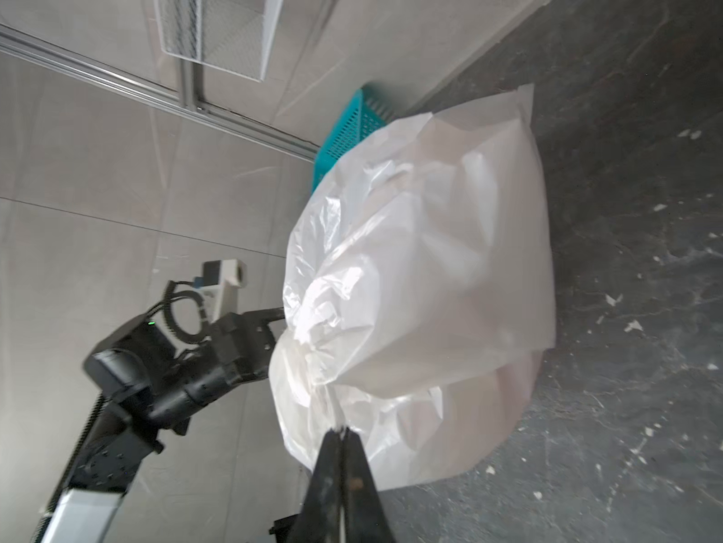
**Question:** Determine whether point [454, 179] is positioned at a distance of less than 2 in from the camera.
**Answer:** no

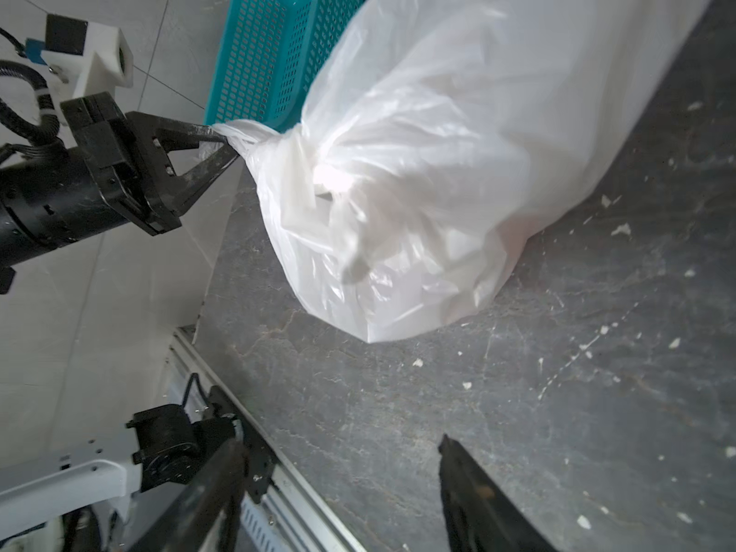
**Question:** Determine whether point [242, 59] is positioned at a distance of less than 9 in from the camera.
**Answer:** no

